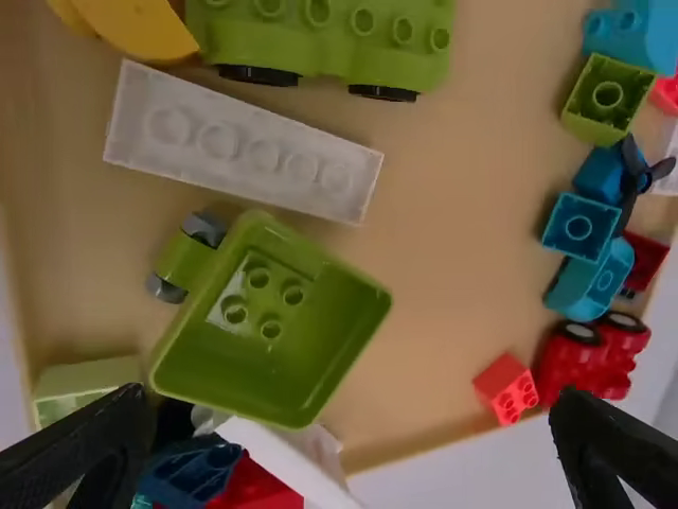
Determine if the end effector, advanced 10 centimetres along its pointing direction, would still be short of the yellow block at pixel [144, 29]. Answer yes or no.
No
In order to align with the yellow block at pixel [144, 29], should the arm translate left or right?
For the yellow block at pixel [144, 29], it's left.
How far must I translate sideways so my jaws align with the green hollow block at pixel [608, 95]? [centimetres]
Close to 13.1 centimetres to the right.
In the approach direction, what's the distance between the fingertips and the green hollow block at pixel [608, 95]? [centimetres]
About 15.2 centimetres.
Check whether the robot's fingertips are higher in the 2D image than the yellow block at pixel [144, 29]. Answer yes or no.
No.
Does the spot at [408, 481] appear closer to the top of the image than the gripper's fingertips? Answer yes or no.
No.
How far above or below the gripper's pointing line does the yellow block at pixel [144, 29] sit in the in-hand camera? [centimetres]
Jog 7.9 centimetres up.
